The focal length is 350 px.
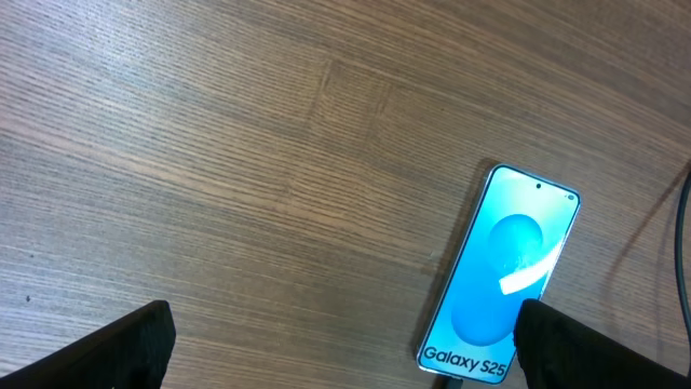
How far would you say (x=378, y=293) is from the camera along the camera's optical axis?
0.753ft

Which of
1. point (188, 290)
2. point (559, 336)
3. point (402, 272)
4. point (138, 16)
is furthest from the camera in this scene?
point (402, 272)

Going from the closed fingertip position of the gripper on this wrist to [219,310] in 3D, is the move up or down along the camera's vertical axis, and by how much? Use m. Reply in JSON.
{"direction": "down", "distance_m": 0.036}

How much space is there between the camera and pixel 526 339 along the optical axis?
9.0cm

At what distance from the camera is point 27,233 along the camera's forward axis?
189mm

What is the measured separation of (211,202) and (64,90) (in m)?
0.094

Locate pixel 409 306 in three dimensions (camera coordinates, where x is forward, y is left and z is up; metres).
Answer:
(0.235, -0.043, -0.074)

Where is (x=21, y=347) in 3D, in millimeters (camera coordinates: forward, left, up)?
(197, 185, -86)

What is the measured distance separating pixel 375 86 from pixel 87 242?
0.187 metres

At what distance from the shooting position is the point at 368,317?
9.10 inches

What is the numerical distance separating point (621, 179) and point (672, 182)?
45mm

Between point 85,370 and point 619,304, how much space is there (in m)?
0.331

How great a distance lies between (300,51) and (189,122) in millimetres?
74

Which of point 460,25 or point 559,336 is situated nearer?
point 559,336

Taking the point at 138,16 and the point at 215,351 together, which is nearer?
the point at 138,16

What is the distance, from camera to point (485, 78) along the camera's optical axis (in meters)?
0.220

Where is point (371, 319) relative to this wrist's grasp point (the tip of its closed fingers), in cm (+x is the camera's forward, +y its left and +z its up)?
(13.6, -1.8, -4.8)

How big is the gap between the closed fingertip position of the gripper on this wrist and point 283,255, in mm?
125

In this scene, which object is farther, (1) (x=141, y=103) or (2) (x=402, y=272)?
(2) (x=402, y=272)

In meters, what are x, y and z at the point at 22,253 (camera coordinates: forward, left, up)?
(0.190, 0.178, -0.032)

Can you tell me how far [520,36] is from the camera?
22.0 cm

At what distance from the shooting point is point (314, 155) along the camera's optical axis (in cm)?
20.9

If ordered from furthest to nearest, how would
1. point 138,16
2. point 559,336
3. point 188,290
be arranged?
point 188,290 > point 138,16 > point 559,336

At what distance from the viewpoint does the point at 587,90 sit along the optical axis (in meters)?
0.233

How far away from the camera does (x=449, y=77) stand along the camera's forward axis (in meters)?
0.216

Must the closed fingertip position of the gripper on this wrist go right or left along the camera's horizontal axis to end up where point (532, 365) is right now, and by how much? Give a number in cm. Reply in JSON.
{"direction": "right", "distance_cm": 4.8}
